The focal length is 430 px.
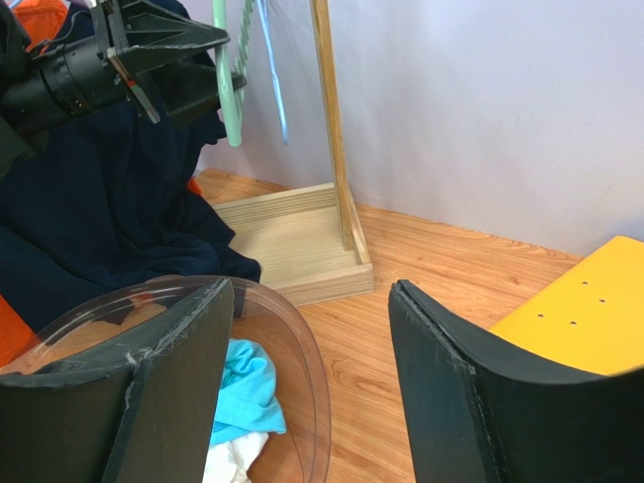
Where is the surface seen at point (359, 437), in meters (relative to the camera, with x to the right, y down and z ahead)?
(0.046, 0.245, 0.541)

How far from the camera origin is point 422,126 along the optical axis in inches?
26.92

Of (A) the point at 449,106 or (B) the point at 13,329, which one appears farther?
(A) the point at 449,106

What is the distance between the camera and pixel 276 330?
60.8 cm

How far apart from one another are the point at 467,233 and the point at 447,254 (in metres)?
0.063

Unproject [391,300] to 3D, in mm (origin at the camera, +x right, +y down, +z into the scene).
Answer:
(23, 20, 143)

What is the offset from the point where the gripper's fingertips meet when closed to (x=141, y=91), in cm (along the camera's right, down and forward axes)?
(-14.4, -14.1, 20.3)

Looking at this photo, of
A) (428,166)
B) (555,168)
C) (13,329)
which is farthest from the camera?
(428,166)

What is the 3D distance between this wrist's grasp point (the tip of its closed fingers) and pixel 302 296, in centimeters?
54.2

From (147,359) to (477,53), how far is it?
0.609 meters

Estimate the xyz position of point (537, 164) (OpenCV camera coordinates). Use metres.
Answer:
(0.313, -0.113, 0.636)

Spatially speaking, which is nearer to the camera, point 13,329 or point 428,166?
point 13,329

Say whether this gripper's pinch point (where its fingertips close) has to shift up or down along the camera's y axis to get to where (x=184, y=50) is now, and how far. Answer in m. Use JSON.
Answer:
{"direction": "up", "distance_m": 0.164}

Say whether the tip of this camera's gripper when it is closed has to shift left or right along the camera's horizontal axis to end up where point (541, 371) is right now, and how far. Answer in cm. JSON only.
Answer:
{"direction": "right", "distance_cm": 4.0}

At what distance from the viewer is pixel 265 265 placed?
30.12 inches

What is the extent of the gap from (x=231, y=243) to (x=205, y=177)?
0.836 ft

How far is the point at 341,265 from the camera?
74.3 centimetres

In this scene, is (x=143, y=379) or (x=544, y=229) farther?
(x=544, y=229)

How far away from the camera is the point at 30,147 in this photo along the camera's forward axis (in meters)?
0.369

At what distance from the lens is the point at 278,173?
92.0 centimetres

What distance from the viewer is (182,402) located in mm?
96

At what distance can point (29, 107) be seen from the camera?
353 millimetres

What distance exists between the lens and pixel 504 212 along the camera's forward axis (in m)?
0.718

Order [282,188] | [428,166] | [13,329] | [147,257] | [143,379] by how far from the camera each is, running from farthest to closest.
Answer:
[282,188], [428,166], [147,257], [13,329], [143,379]

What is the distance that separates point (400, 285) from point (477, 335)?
43 mm

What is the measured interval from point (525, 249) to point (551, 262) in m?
0.043

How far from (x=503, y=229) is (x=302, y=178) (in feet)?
1.306
